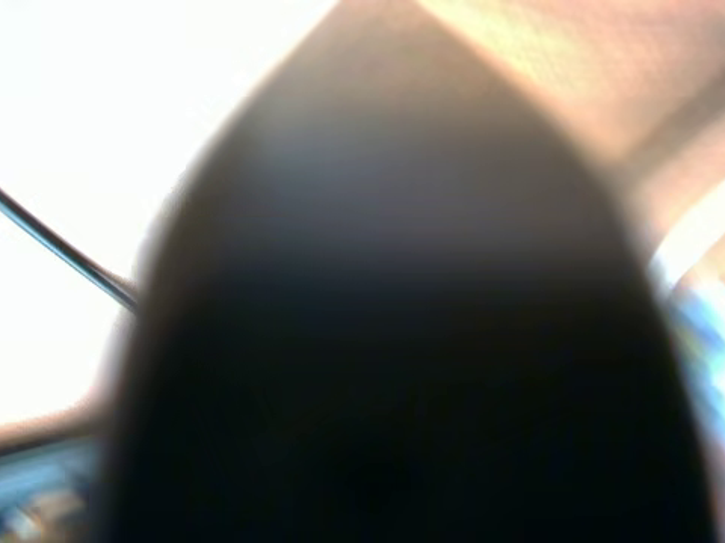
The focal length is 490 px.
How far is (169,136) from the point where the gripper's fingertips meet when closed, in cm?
13.3

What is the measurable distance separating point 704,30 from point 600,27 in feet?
0.226

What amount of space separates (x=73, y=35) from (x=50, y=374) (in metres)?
0.189

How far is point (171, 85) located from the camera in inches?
6.26

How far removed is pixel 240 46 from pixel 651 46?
19.2 cm

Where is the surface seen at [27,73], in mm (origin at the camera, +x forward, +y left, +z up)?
(142, 95, 56)

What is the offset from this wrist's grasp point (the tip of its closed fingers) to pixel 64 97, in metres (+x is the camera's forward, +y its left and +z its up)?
(0.055, 0.093, 0.087)

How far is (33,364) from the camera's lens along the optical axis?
0.809 ft

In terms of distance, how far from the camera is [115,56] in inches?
5.76

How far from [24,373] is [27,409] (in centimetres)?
4.0

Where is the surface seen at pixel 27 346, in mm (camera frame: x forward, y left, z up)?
(235, 157, -35)

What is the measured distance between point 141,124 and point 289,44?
5.6cm

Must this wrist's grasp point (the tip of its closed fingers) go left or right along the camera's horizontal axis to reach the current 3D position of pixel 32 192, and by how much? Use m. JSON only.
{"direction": "left", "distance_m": 0.116}

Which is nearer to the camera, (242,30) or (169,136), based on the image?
(242,30)

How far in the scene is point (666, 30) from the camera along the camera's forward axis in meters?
0.218

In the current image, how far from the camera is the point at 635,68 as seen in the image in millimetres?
237

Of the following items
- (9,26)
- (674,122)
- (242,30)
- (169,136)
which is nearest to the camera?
(9,26)

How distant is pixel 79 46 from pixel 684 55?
263 mm

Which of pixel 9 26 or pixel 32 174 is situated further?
pixel 32 174

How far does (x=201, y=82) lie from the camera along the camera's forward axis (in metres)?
0.162

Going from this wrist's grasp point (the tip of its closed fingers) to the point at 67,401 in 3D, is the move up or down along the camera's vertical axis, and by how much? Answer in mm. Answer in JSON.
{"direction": "down", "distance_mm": 41}

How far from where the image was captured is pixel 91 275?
0.213 metres

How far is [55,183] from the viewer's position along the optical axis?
173 mm

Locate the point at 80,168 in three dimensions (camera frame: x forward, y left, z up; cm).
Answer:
(17.1, 9.7, 3.6)

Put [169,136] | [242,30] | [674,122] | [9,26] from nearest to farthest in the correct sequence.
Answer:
[9,26] → [242,30] → [169,136] → [674,122]

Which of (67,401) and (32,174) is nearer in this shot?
(32,174)

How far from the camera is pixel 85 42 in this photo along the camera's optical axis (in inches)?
5.54
